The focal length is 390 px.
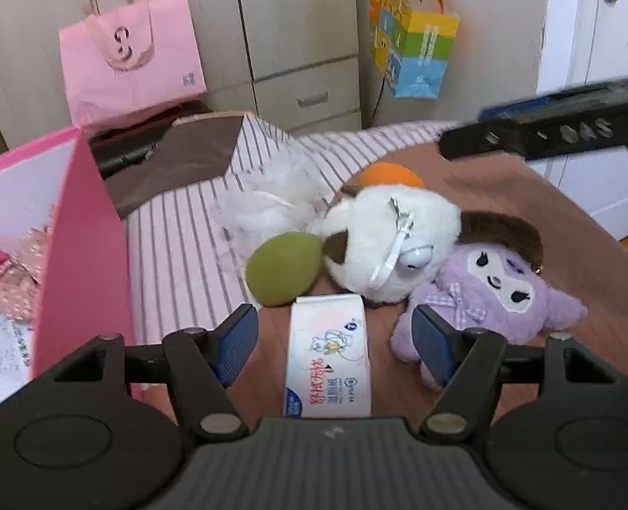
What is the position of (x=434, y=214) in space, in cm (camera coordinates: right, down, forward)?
(6.9, -2.3, 21.2)

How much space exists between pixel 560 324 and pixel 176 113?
84.5cm

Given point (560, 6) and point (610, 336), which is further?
point (560, 6)

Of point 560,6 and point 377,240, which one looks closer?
point 377,240

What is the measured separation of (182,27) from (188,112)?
0.659ft

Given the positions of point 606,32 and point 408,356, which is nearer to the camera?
point 408,356

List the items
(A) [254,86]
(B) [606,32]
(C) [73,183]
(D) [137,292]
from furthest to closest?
(A) [254,86]
(B) [606,32]
(D) [137,292]
(C) [73,183]

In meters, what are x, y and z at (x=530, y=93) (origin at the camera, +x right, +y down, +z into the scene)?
(0.376, -0.276, 0.550)

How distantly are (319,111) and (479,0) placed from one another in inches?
25.46

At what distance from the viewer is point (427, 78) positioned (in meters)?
0.700

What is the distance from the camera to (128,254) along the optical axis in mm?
298

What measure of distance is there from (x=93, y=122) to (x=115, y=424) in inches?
32.83

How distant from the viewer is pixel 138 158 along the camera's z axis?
0.734m

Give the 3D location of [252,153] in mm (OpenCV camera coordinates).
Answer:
(-76, -124, 458)

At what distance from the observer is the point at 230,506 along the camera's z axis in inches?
1.78

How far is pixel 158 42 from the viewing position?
0.688 metres

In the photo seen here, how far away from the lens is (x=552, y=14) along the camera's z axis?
0.440 meters

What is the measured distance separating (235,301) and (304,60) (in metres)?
0.940

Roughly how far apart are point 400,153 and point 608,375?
0.335m

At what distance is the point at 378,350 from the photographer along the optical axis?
0.730 ft

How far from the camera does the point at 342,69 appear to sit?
42.05 inches

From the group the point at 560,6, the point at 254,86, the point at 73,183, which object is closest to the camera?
the point at 73,183

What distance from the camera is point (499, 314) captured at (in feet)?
0.637
